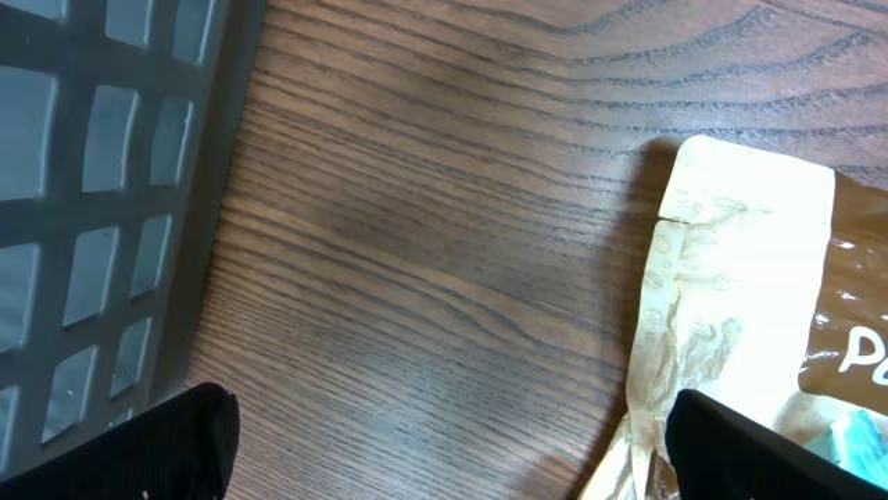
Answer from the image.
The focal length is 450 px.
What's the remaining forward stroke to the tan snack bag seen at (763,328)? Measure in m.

About 0.030 m.

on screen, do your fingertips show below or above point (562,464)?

Above.

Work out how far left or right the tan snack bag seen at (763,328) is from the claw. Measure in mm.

88 mm right.

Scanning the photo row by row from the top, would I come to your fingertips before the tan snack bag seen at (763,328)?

No.

